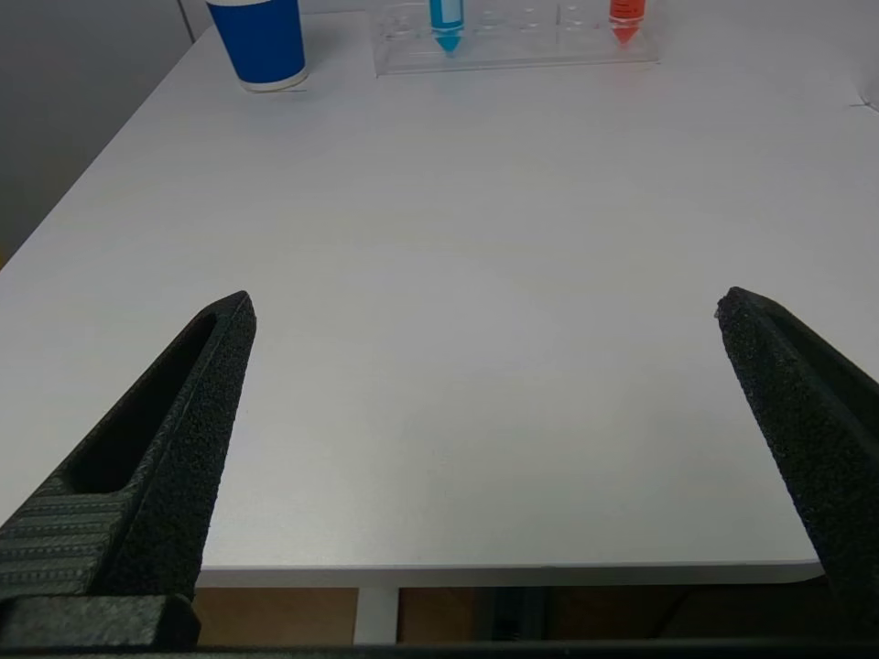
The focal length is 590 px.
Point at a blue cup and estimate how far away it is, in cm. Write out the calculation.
Pixel: (252, 47)
Endpoints: (225, 47), (302, 38)
Size in the image = √((302 − 225)² + (47 − 38)²) = 78 px
Actual size ≈ 6.3 cm
Distance from the camera = focal length × actual size ÷ size in the image = 590 × 6.3 ÷ 78 = 47.7 cm
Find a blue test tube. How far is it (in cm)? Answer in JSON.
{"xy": [447, 33], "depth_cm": 50.9}
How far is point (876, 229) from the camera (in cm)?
33.4
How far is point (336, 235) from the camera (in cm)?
36.2
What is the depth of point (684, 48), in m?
0.51
